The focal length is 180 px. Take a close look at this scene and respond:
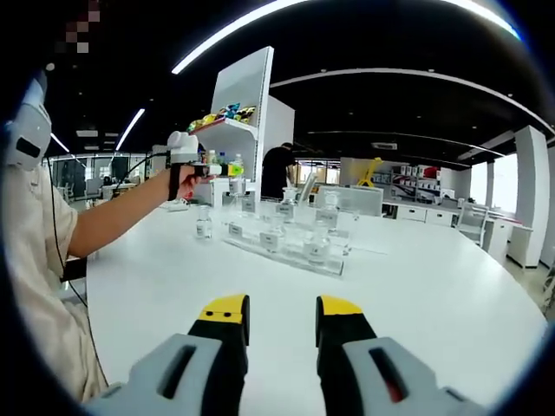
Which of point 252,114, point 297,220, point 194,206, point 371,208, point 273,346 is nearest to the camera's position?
point 273,346

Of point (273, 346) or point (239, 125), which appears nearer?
point (273, 346)

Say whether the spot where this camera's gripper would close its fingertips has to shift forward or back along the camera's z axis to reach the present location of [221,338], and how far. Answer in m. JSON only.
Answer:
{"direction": "back", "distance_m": 0.066}

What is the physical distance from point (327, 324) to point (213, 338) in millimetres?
53

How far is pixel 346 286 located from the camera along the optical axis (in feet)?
0.97

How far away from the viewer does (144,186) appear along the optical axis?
308 millimetres

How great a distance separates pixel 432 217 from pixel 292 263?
89.46 inches

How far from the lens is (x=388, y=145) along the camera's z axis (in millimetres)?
4524

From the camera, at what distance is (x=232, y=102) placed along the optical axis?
1342mm

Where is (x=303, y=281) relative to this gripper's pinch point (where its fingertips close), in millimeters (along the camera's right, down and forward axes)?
(24, 77, 186)

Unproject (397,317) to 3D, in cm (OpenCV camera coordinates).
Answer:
(16.5, 16.0, 19.5)

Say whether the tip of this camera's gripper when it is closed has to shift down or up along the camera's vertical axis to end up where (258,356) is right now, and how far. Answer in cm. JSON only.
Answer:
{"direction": "down", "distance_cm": 10.0}

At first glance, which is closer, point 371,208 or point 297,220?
point 297,220

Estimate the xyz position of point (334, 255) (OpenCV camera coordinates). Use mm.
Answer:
(97, 92, 342)

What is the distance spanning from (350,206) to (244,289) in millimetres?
1030

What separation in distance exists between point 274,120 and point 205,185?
2.69 m

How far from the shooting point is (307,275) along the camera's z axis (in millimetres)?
337

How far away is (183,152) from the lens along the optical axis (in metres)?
0.35

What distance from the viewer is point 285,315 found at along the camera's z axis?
0.719 feet

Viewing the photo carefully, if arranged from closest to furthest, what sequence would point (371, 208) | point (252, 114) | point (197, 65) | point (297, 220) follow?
point (297, 220) → point (371, 208) → point (252, 114) → point (197, 65)

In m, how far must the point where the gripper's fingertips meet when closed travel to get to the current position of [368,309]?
0.18

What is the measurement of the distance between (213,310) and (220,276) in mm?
245

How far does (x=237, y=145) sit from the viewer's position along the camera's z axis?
1.28m

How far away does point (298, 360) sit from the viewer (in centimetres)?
14.2

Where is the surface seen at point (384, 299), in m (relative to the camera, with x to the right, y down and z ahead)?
(0.167, 0.152, 0.246)

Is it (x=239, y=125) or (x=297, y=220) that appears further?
(x=239, y=125)

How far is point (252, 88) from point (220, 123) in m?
0.48
